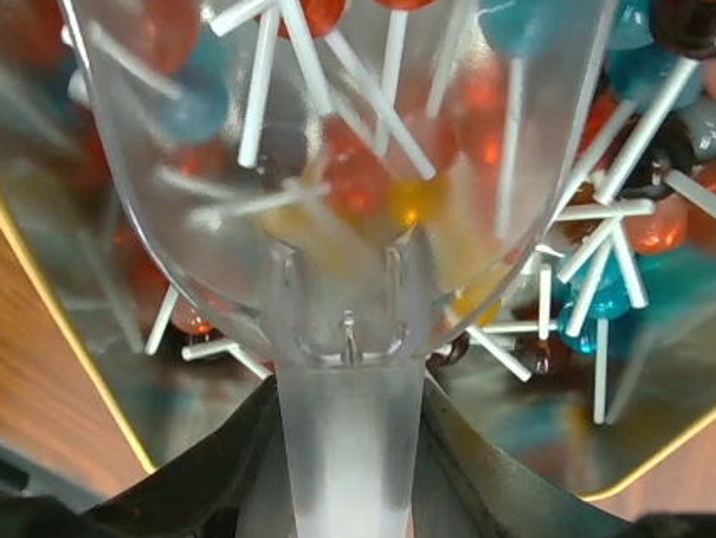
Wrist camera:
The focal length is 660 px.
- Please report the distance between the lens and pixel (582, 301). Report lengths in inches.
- 5.7 in
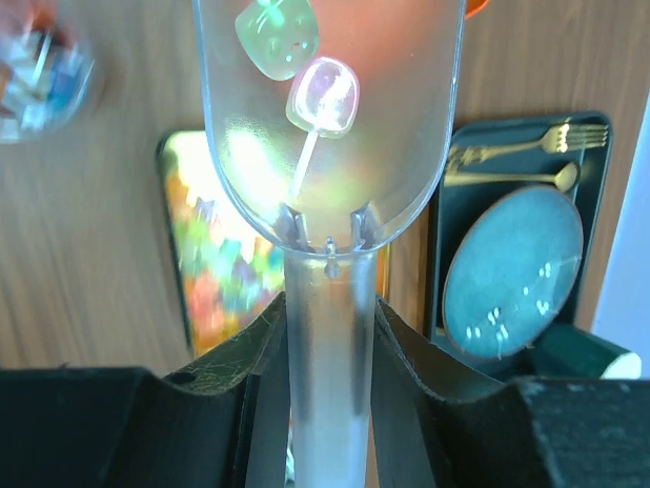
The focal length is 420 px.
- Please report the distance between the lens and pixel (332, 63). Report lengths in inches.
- 3.9 in
